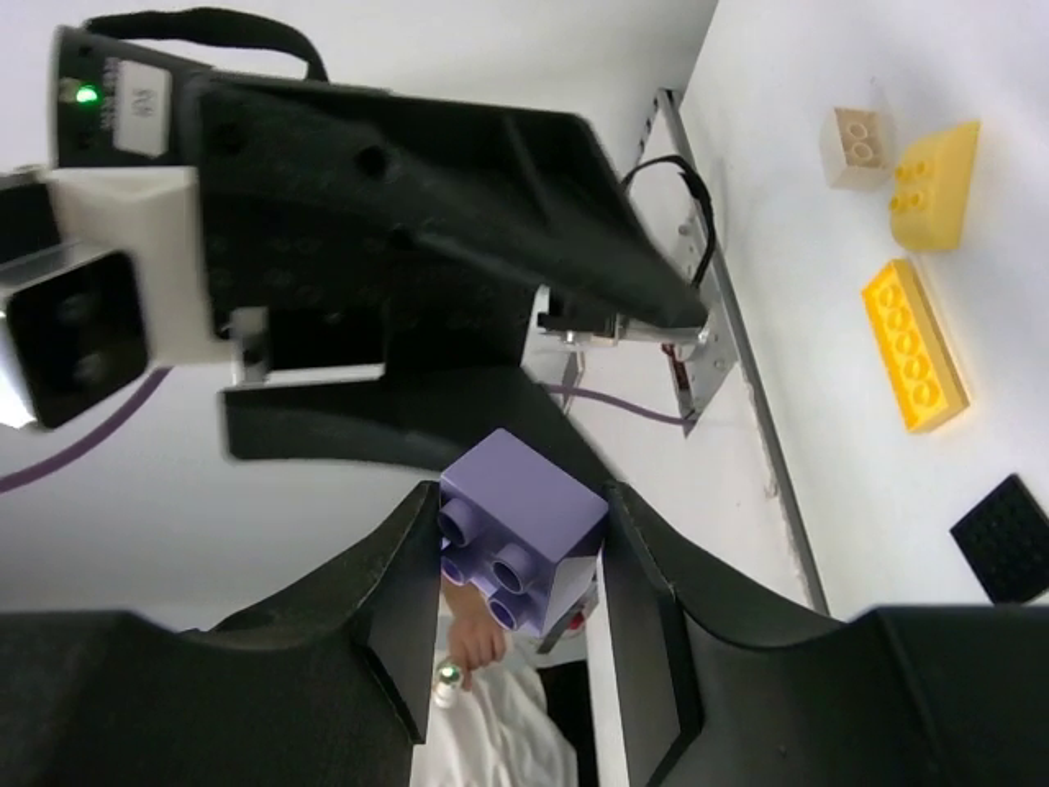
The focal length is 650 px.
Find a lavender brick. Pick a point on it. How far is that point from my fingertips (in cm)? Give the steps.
Where the fingertips would meet: pixel (524, 495), depth ≈ 14.9 cm
Lavender brick: pixel (518, 522), depth ≈ 12.6 cm
Forward = object depth − fingertip depth = 12.6 − 14.9 = -2.3 cm
Right of the fingertips ≈ -0.1 cm
Down from the fingertips ≈ 0.2 cm
Distance = √(forward² + right² + down²) = √((-2.3)² + (-0.1)² + 0.2²) = 2.3 cm
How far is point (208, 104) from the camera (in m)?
0.138
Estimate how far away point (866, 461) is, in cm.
39.3
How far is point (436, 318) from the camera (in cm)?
20.5
